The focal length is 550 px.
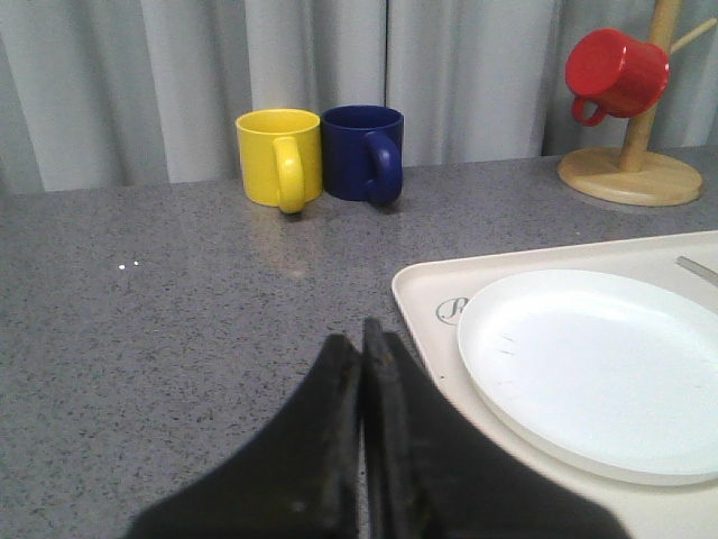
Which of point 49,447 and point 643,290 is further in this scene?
point 643,290

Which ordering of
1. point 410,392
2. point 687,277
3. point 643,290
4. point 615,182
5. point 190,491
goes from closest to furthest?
point 190,491 → point 410,392 → point 643,290 → point 687,277 → point 615,182

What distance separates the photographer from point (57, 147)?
23.70 inches

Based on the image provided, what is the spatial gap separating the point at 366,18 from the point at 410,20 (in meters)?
0.05

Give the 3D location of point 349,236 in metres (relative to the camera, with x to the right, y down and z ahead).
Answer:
(-0.010, -0.008, 0.525)

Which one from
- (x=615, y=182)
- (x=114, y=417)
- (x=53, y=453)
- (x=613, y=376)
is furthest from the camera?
(x=615, y=182)

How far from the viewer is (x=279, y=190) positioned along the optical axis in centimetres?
53.7

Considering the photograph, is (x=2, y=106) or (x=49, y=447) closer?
(x=49, y=447)

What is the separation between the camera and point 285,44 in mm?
590

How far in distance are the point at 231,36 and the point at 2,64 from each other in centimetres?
22.9

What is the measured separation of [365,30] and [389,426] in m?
0.57

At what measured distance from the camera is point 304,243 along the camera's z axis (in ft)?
1.69

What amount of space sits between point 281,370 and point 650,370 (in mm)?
238

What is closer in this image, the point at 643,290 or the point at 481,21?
the point at 643,290

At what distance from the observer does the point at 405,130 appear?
0.65 meters

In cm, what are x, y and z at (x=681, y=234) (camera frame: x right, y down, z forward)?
(30.3, -1.0, 52.2)

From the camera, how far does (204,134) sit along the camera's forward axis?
62.4cm

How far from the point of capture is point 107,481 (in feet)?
0.96

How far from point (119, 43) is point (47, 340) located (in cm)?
34.4

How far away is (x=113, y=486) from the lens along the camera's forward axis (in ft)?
0.95

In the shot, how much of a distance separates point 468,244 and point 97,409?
1.076ft

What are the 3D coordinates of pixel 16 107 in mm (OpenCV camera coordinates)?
(-360, -144, 581)

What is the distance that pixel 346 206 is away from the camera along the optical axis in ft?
1.92
